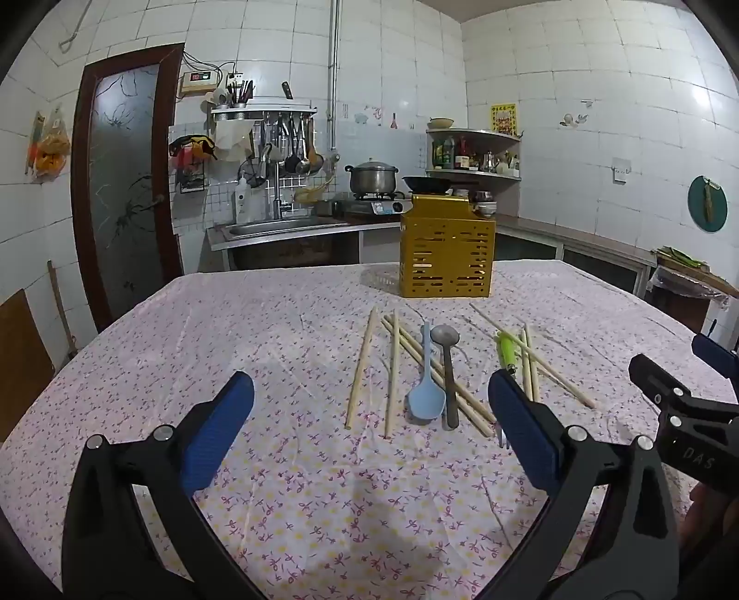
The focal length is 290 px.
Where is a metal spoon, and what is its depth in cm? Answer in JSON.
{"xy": [445, 336], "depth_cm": 32.0}
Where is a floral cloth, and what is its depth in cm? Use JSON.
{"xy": [324, 511], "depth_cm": 13.3}
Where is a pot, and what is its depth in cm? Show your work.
Position in the image: (370, 177)
Endpoints: (350, 177), (395, 177)
Apparent span = 395 − 350 = 45 px
Real span ≈ 22.7 cm
Distance from the camera = focal length × real span ÷ apparent span = 290 × 22.7 ÷ 45 = 146.3 cm
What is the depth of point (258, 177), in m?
1.094
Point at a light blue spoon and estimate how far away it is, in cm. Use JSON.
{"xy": [427, 399], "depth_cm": 22.9}
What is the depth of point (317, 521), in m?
0.126
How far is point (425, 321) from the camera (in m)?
0.373
